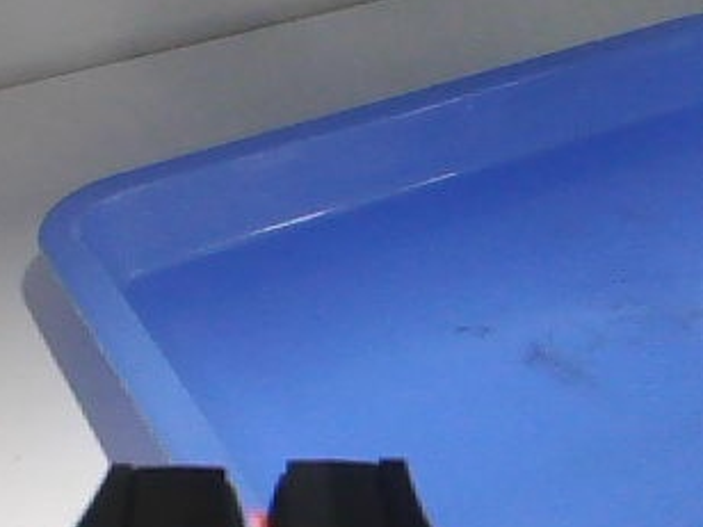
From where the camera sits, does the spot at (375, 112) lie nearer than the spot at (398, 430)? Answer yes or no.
No
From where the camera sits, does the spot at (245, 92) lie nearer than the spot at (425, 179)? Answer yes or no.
No
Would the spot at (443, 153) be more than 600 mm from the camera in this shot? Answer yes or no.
No
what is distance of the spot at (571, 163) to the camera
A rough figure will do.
444 mm
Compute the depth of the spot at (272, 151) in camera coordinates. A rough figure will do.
405 mm
